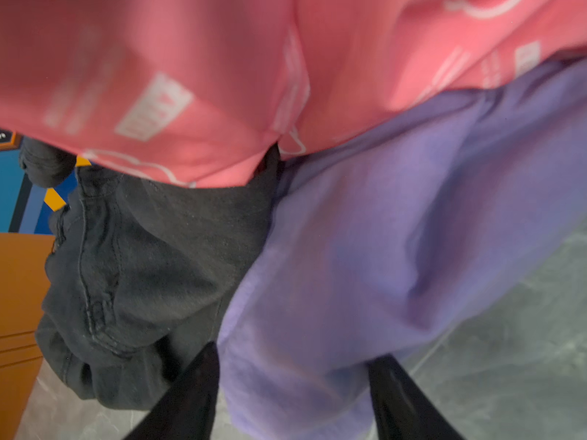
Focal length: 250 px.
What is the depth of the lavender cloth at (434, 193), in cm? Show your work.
Actual size ≈ 18.3 cm
Opposite edges: (225, 394), (572, 62)
Apparent size = √((572 − 225)² + (394 − 62)²) = 480 px
Depth = focal length × actual size / apparent size = 250 × 18.3 / 480 = 9.5 cm
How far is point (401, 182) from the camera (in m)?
0.092
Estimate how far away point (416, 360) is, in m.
0.119
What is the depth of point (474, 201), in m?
0.087
